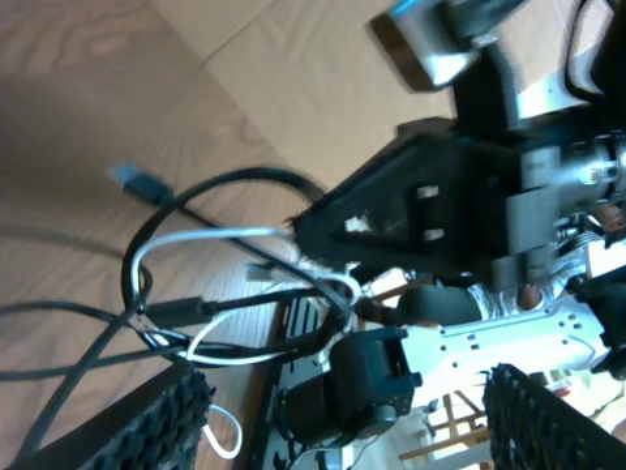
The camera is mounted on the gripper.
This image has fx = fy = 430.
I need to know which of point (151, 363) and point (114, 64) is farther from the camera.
point (114, 64)
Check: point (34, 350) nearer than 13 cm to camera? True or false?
false
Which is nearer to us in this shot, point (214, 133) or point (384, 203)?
point (384, 203)
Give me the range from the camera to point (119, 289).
39.8 cm
